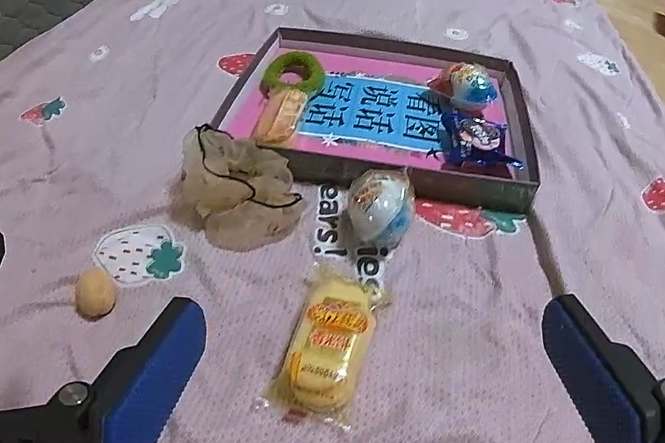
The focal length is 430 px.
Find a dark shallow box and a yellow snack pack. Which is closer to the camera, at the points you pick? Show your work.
Dark shallow box: pixel (479, 196), depth ≈ 37.4 cm
Yellow snack pack: pixel (326, 347), depth ≈ 23.2 cm
Compare the depths: 23.2 < 37.4
Closer to the camera: yellow snack pack
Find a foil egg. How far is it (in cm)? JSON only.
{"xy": [469, 85], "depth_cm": 44.5}
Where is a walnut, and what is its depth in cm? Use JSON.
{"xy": [95, 293], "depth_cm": 24.5}
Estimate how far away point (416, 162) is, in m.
0.411
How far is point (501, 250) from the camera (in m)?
0.333
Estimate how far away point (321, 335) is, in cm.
23.9
